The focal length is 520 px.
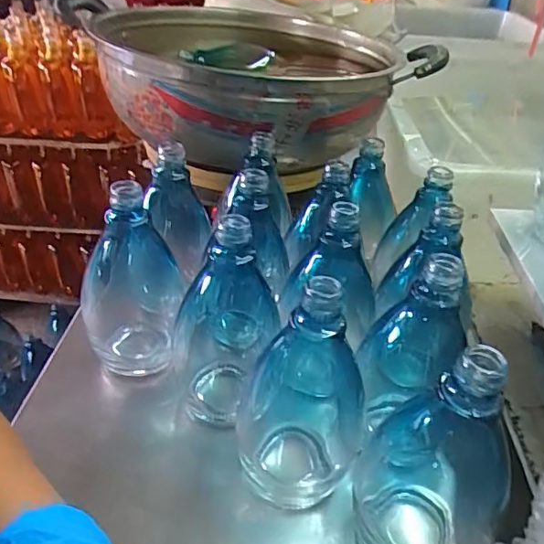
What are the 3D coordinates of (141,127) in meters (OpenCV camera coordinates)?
(-0.131, -0.145, 0.521)

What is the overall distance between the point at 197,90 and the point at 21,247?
104.9 cm

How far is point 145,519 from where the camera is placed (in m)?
0.309

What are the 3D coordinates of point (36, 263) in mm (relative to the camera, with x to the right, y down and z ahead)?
(-613, -22, 1360)

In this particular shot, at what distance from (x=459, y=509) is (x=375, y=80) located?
1.272ft

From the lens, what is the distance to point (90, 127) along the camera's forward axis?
1.135 meters

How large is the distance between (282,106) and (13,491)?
361 mm

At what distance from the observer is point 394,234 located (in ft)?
1.583

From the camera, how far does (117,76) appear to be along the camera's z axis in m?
0.494

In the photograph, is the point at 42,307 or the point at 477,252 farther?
the point at 42,307

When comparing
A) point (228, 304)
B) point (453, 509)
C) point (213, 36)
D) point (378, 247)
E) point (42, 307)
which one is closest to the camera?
point (453, 509)

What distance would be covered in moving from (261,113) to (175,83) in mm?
81

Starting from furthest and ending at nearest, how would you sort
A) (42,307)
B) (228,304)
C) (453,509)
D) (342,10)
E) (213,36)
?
(42,307), (342,10), (213,36), (228,304), (453,509)

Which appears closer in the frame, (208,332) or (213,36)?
(208,332)

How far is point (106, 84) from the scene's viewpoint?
1.710 ft

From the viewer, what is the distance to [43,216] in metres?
1.272

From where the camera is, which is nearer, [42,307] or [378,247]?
[378,247]

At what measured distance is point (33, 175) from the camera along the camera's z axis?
1.216m

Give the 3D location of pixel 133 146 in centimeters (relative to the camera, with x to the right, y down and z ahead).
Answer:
(-30.2, -27.2, 113.0)

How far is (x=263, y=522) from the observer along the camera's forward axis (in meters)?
0.308

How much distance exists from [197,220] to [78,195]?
2.839 feet

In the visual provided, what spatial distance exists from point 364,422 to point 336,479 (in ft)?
0.225

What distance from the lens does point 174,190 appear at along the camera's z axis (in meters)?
0.422
